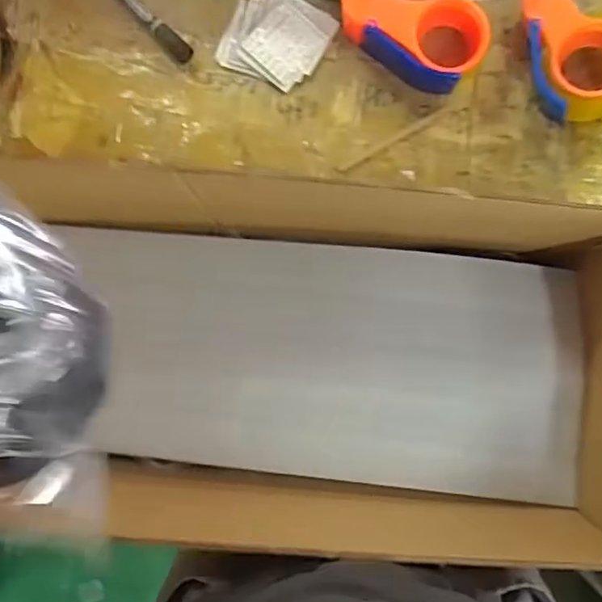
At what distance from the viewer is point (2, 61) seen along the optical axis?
0.688 meters

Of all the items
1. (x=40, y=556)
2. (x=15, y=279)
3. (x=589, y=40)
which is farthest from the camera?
(x=40, y=556)

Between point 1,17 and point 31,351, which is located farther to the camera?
point 1,17

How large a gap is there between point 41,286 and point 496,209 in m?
0.397

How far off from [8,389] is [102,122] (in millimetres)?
430

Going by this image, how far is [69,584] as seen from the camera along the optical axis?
4.520 feet

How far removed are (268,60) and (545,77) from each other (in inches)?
11.49

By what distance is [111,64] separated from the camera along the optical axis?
684mm

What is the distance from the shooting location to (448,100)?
676 millimetres

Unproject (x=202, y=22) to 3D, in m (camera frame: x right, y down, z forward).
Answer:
(-0.110, -0.310, 0.685)

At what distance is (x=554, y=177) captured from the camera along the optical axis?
0.662 meters

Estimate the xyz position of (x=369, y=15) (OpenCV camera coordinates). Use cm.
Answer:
(7.1, -29.6, 63.4)

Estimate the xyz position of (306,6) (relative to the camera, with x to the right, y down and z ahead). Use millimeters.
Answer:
(6, -326, 678)

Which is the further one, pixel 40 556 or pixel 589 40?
pixel 40 556

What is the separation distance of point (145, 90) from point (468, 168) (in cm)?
36.4

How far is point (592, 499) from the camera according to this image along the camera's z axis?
2.057 feet

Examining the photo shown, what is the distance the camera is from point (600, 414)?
2.054ft

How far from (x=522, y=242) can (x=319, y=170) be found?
8.77 inches

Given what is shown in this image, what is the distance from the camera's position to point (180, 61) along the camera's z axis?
68.5 cm

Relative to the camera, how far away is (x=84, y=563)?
140.7 centimetres

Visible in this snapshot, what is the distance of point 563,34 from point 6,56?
594mm

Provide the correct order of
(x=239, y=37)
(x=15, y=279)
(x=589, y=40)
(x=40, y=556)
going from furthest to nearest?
(x=40, y=556)
(x=239, y=37)
(x=589, y=40)
(x=15, y=279)
